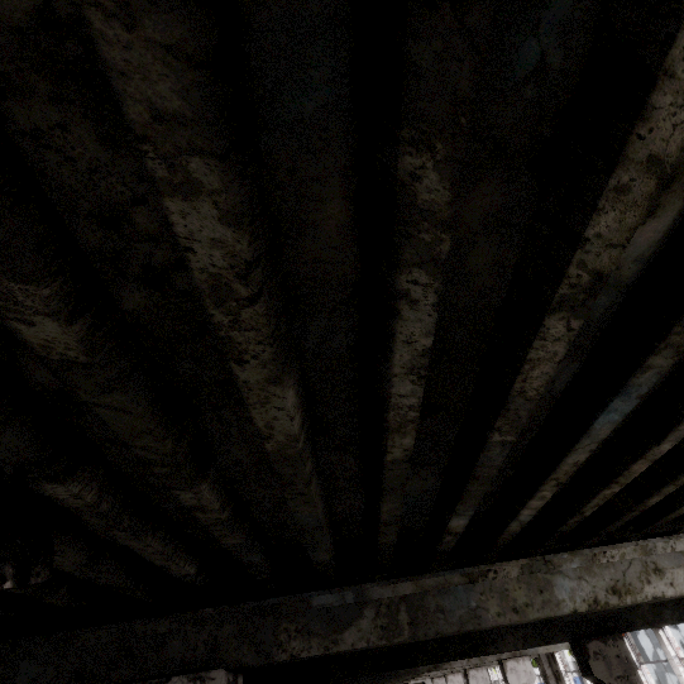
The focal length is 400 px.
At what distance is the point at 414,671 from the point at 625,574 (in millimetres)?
12084

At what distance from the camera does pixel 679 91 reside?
85 centimetres

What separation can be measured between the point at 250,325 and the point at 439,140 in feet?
2.26

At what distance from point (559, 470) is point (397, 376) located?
62.8 inches

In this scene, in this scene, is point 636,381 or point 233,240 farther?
point 636,381

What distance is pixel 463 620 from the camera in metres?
3.30

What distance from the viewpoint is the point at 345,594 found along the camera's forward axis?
3.32m

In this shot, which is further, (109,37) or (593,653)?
(593,653)

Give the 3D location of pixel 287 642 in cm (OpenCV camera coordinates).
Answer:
(-44, 240, 324)

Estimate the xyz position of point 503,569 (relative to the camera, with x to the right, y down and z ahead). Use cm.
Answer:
(133, 188, 339)

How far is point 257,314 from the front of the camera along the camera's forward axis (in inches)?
45.5

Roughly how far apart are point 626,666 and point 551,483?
26.6 feet

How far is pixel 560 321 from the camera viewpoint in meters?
1.38

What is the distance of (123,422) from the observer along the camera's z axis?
4.82 ft

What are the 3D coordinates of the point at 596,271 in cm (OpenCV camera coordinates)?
(75, -21, 122)

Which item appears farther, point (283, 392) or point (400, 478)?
point (400, 478)

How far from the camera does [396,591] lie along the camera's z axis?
3.35m

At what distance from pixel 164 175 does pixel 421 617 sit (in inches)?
146

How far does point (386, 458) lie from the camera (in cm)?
200

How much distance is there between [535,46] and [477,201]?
0.37 meters

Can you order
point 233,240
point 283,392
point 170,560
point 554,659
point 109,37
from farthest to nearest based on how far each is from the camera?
point 554,659
point 170,560
point 283,392
point 233,240
point 109,37

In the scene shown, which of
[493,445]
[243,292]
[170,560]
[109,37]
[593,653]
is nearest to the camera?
[109,37]

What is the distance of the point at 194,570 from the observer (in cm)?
309
